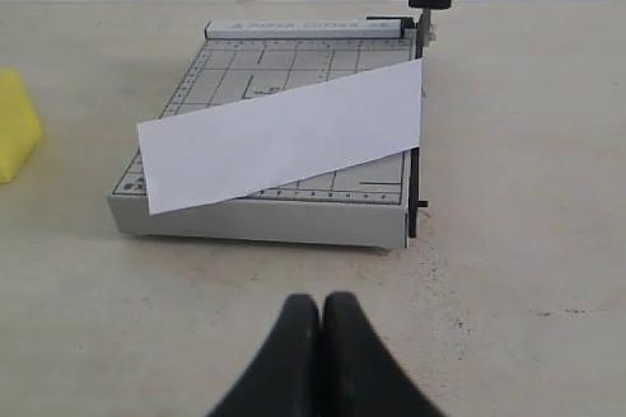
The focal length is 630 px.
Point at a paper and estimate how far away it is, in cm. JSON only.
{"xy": [239, 149], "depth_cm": 39.4}
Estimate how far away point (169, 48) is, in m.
0.61
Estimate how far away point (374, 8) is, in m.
0.64
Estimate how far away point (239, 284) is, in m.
0.36
